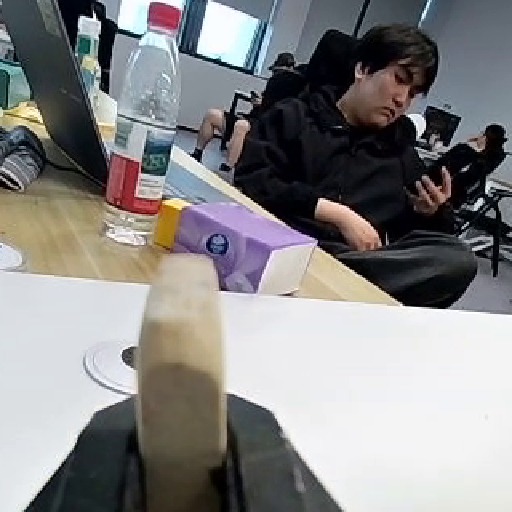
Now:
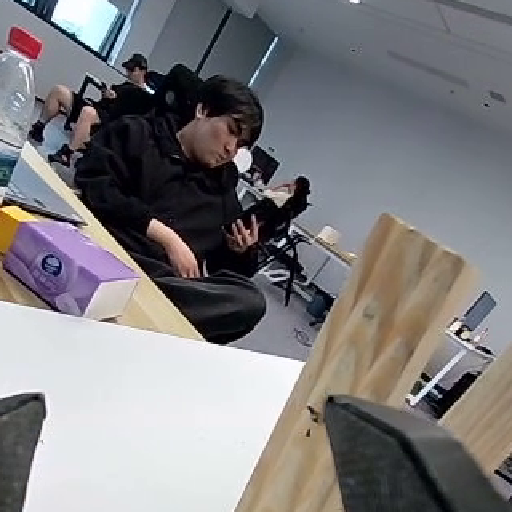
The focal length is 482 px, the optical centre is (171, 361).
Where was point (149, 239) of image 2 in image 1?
[318, 221]
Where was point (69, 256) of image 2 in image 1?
[235, 230]
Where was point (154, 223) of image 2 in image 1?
[322, 202]
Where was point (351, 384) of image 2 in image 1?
out of view
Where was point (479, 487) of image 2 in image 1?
on the gripper
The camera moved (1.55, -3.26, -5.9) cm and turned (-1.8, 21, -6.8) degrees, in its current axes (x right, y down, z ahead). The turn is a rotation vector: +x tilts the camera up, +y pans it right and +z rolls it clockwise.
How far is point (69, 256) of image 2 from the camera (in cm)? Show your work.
In image 1: (235, 230)
Lens distortion: small
Without the rotation = (235, 230) rotated by (1.8, -21, 6.8) degrees = (73, 210)
Shift in y = 210 - 256 = -46 px
Pixels from centre = 210 - 361 = -151 px
Depth = (focal length * move down - pixels from centre * move ahead) / shift = (482 * (-3.26) - (-151) * (-5.9)) / (-46) = (-1571.32 - 890.9) / (-46) = -2462.22 / (-46) = 53.5 cm
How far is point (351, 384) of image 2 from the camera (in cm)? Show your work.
In image 1: out of view, so can't triangulate
Estimated depth: about 18.0 cm
